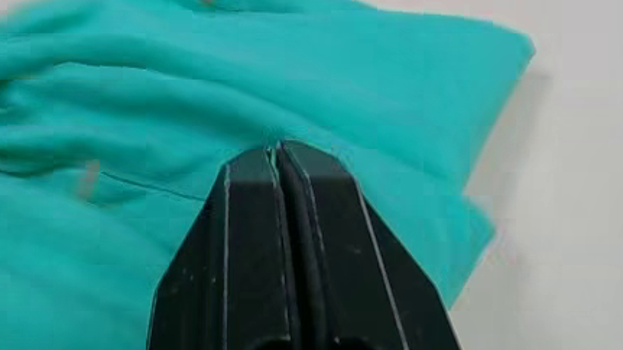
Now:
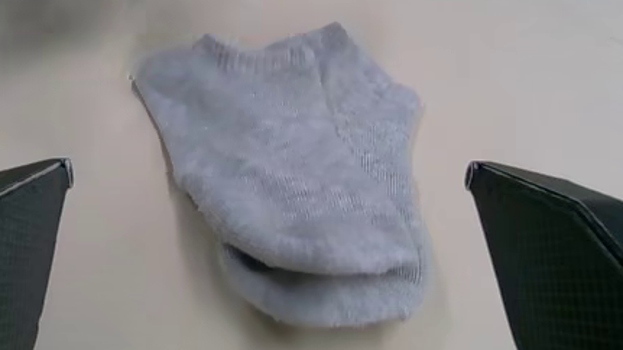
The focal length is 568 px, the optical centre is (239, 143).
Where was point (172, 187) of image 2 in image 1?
out of view
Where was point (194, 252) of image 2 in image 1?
out of view
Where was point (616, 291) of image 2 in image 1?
on the gripper
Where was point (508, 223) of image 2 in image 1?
on the gripper
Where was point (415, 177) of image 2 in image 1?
out of view
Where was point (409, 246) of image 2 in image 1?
out of view
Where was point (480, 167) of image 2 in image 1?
on the gripper
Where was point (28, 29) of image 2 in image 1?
out of view
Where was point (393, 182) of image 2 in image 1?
out of view
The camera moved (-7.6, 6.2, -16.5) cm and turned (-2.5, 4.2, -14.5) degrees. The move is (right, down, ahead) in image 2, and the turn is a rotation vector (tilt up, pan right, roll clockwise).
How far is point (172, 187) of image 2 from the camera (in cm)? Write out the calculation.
Same point in image 1: out of view, so can't triangulate
Depth ≈ 23.0 cm
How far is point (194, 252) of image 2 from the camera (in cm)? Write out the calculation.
Same point in image 1: out of view, so can't triangulate
Depth ≈ 20.5 cm
